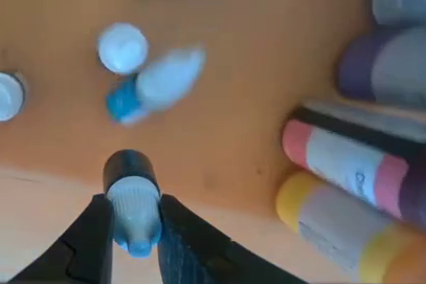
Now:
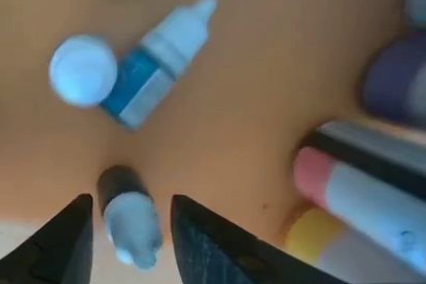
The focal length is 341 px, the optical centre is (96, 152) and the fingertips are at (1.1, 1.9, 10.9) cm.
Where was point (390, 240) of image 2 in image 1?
[351, 183]
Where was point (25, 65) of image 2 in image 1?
[73, 48]
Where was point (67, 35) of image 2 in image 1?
[106, 24]
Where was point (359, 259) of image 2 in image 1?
[331, 206]
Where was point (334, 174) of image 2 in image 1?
[311, 138]
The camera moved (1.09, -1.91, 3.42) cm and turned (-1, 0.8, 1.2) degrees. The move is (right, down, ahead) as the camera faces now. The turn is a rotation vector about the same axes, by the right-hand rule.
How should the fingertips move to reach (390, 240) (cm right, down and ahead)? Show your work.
In image 1: (351, 183)
Lens distortion: small
With the camera's turn undone = (351, 183) rotated by (1, -0.8, -1.2) degrees = (344, 171)
Shift in y = 171 − 240 = -69 px
Pixels from centre = 171 − 152 = 19 px
Depth = (focal length × move down − pixels from centre × move ahead) ÷ shift = (341 × (-1.91) − 19 × 3.42) ÷ (-69) = (-651.31 − 64.98) ÷ (-69) = -716.29 ÷ (-69) = 10.4 cm
Right of the camera = (x − centre x) × depth ÷ focal length = (390 − 96) × 10.4 ÷ 341 = 9.0 cm
Down from the camera = (y − centre y) × depth ÷ focal length = (240 − 152) × 10.4 ÷ 341 = 2.7 cm
From the fingertips = (right, down, depth) − fingertips = (9.0, 2.7, 10.4) − (1.1, 1.9, 10.9) = (7.9, 0.8, -0.5) cm
If I closed now, would that point be between the fingertips? no
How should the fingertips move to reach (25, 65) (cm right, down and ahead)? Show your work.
In image 1: (73, 48)
Lens distortion: small
With the camera's turn undone = (73, 48) rotated by (1, -0.8, -1.2) degrees = (66, 42)
Shift in x = 66 − 25 = 41 px
Pixels from centre = 66 − 96 = -30 px
Depth = (focal length × move right − pixels from centre × move ahead) ÷ shift = (341 × 1.09 − (-30) × 3.42) ÷ 41 = (371.69 − (-102.6)) ÷ 41 = 474.29 ÷ 41 = 11.6 cm
Right of the camera = (x − centre x) × depth ÷ focal length = (25 − 96) × 11.6 ÷ 341 = -2.4 cm
Down from the camera = (y − centre y) × depth ÷ focal length = (65 − 152) × 11.6 ÷ 341 = -3.0 cm
From the fingertips = (right, down, depth) − fingertips = (-2.4, -3.0, 11.6) − (1.1, 1.9, 10.9) = (-3.5, -4.9, 0.7) cm
If I closed now, would that point be between the fingertips? no
